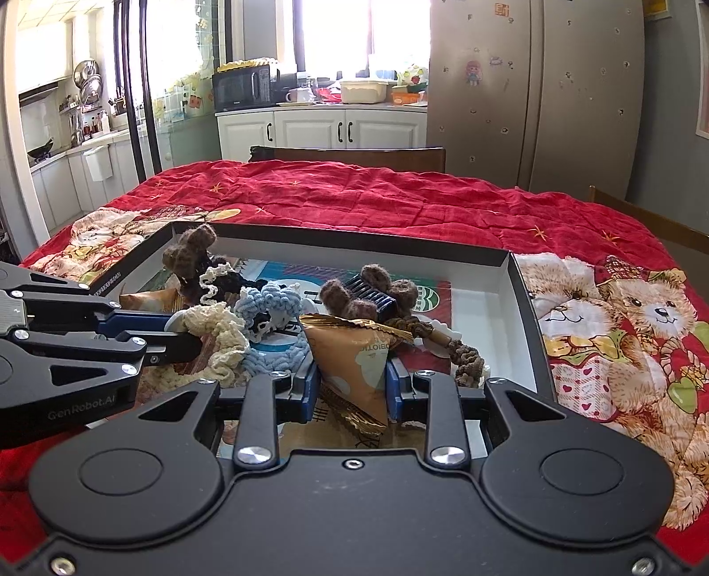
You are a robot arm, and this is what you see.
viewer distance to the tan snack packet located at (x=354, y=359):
122mm.
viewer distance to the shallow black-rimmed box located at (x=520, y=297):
201mm.
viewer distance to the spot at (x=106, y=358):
110mm.
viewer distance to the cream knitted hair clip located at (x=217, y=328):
171mm.
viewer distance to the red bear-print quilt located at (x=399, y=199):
420mm.
